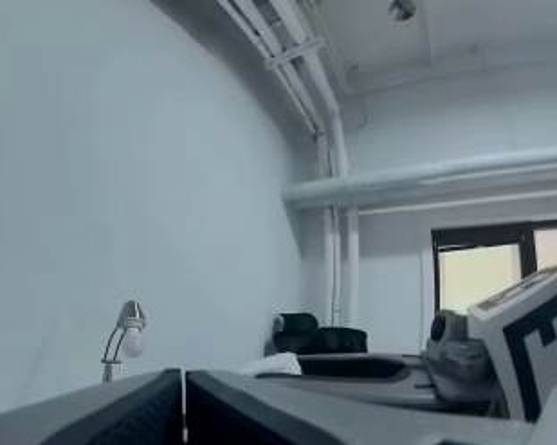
Input: Determine the distance from the surface at x=159, y=249 to the surface at x=269, y=184. Answer in m. Answer in a sentence.
Output: The direct distance between the surface at x=159, y=249 and the surface at x=269, y=184 works out to 1.40 m.
Input: How much depth separates the surface at x=159, y=249 from the surface at x=305, y=224? Answer in m. Answer in a sentence.
Output: Behind the surface at x=159, y=249, at a greater camera distance, sits the surface at x=305, y=224, by 1.90 m.
Input: Distance of the surface at x=166, y=65 from the lens? Answer in m. Answer in a sentence.
Output: Relative to the camera, the surface at x=166, y=65 sits at a depth of 1.26 m.
Input: Now determine: the surface at x=269, y=184 or the surface at x=76, y=71, which is farther from the camera? Answer in a sentence.
Output: For the surface at x=269, y=184 versus the surface at x=76, y=71, the deeper object is the surface at x=269, y=184.
Input: How far does the surface at x=256, y=63 lie from the point of view of this shot? Answer in m. Answer in a sentence.
Output: From where the picture was taken, the surface at x=256, y=63 is about 2.53 m away.
